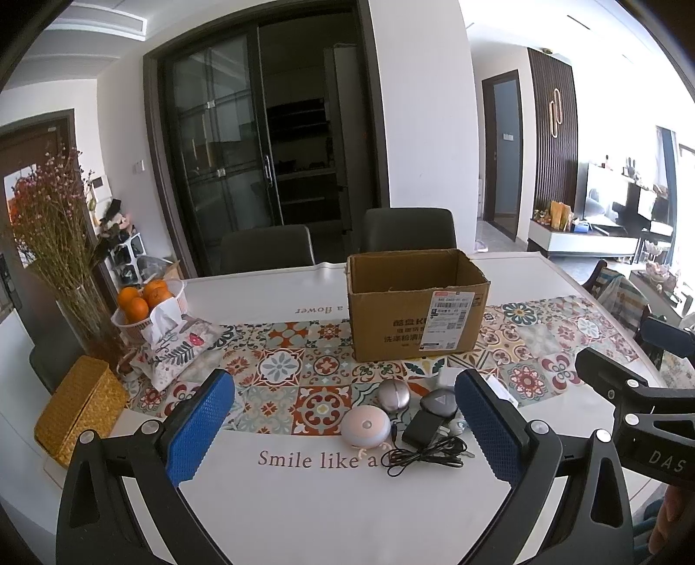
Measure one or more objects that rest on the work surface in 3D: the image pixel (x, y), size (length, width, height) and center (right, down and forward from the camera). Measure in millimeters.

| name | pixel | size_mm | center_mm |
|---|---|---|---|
| pink round device | [364, 427] | [71, 61, 35] | [26, 214, 348] |
| silver computer mouse | [393, 395] | [53, 48, 31] | [74, 185, 395] |

